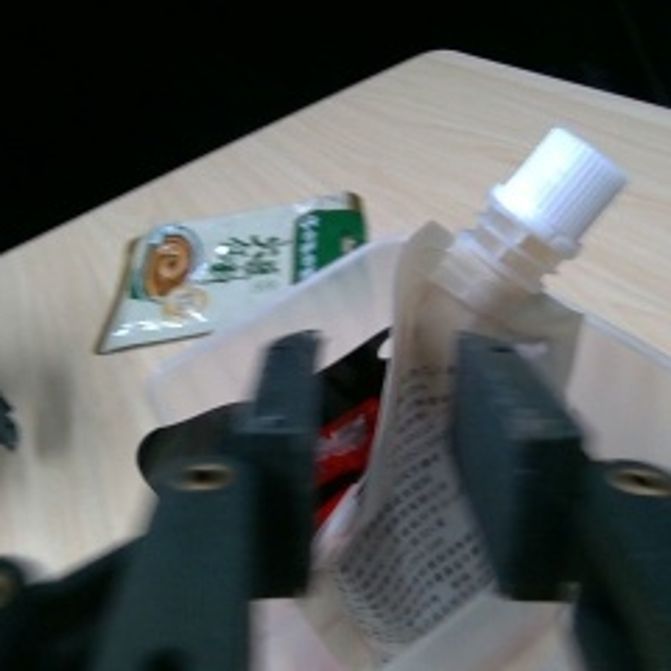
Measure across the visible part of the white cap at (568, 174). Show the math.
Real span ≈ 1.6 cm
Endpoints: (525, 226), (592, 147)
Span in the image = √((592 − 525)² + (226 − 147)²) = 104 px
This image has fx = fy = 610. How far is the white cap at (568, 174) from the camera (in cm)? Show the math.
Distance = focal length × real span ÷ span in the image = 610 × 1.6 ÷ 104 = 9.4 cm
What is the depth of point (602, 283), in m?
0.323
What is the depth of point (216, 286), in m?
0.398
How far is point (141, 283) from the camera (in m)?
0.413
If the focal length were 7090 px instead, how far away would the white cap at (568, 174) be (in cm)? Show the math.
Distance = focal length × real span ÷ span in the image = 7090 × 1.6 ÷ 104 = 109.1 cm
